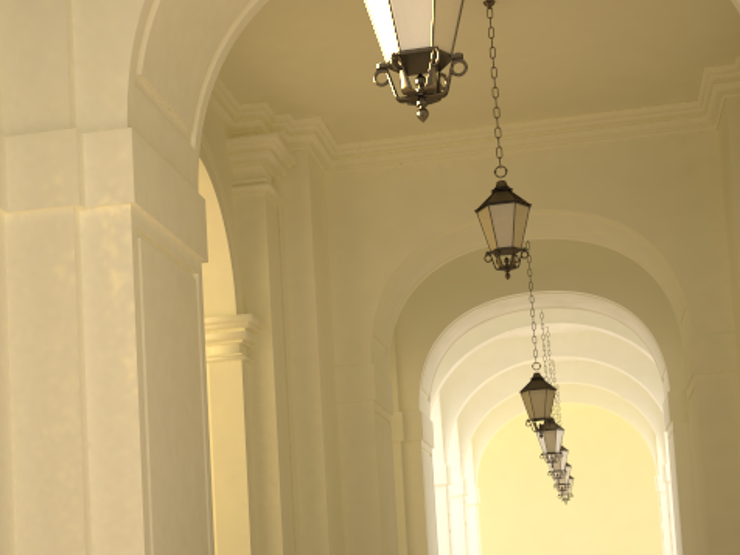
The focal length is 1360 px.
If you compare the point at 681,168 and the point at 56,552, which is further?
the point at 681,168

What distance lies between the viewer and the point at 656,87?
15223 mm

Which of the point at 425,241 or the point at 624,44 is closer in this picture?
the point at 624,44

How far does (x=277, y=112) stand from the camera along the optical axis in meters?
15.1

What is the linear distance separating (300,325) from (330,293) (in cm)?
110

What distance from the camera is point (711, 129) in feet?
51.9

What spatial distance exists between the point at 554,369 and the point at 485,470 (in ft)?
31.8

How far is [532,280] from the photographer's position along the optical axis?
20.4m

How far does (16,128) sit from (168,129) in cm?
107

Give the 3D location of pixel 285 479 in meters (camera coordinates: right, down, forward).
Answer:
(-0.89, 2.13, 14.22)

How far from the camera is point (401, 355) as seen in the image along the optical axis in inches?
804

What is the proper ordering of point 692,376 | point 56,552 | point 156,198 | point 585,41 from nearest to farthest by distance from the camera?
1. point 56,552
2. point 156,198
3. point 585,41
4. point 692,376

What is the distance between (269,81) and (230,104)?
59 cm

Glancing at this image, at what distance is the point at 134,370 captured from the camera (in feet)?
24.2

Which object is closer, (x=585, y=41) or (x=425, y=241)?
(x=585, y=41)

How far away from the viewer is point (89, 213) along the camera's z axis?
25.0 feet

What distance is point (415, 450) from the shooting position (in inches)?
790

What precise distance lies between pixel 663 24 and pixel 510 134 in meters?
2.85

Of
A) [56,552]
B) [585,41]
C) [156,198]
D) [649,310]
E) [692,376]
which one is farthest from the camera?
[649,310]

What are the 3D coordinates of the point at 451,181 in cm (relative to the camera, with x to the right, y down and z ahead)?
(94, -109, 1619)

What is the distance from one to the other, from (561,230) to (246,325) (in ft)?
15.6

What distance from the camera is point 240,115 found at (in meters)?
14.8

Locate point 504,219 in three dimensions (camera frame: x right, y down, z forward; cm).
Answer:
(117, -48, 1215)
